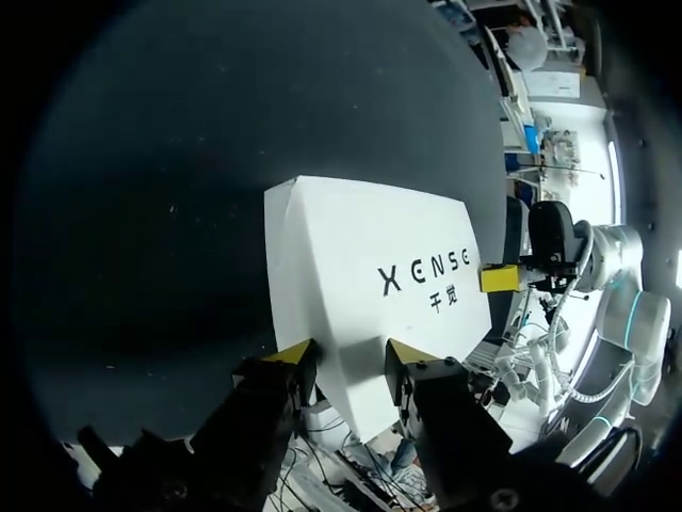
Query: Can you estimate how far the spot at pixel (345,201) is from the spot at pixel (340,403), in centimeters? Reply in plain English.
Result: Approximately 10.8 cm.
Query: how far away is the spot at pixel (345,201) from the camera in this shot
[centimeters] Reply in plain English.
Result: Roughly 11.3 cm from the viewpoint.
Query: Give the depth of the spot at pixel (337,290) relative to the camera. [centimeters] Reply in plain English.
Result: The spot at pixel (337,290) sits about 10.3 cm away.
Query: What is the distance between the camera and the spot at pixel (240,219), in centimeters? Reply in plain English.
Result: Its depth is about 12.1 cm.
Query: The spot at pixel (533,174) and the spot at pixel (384,360): which is further from the camera? Reply in plain English.
Result: The spot at pixel (533,174).
Query: Which sits in front relative to the camera, the spot at pixel (499,299) or the spot at pixel (340,403)? Reply in plain English.
Result: The spot at pixel (340,403) is closer to the camera.
Query: Measure the spot at pixel (533,174) to the spot at pixel (384,360), straight line. [centimeters] Reply in plain English.
Result: My estimate is 437.1 cm.
